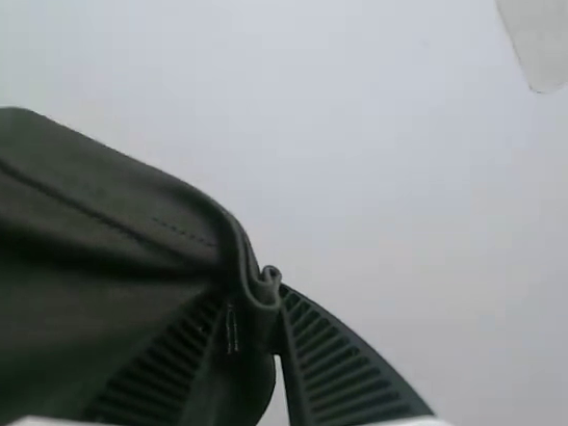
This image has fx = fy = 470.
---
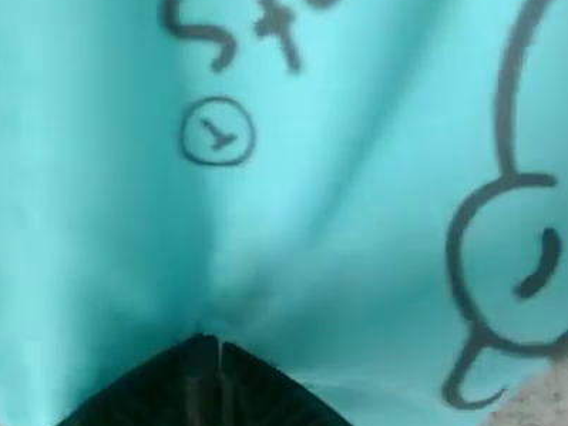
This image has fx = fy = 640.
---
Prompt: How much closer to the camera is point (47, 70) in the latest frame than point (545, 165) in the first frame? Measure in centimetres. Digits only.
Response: 18.4

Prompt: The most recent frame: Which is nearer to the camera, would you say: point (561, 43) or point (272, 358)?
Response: point (561, 43)

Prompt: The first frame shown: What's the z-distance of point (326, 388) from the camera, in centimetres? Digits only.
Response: 8.9

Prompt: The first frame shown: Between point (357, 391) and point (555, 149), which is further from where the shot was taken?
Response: point (555, 149)

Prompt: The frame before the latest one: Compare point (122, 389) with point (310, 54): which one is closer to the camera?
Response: point (122, 389)

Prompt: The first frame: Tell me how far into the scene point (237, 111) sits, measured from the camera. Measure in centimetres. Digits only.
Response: 28.6

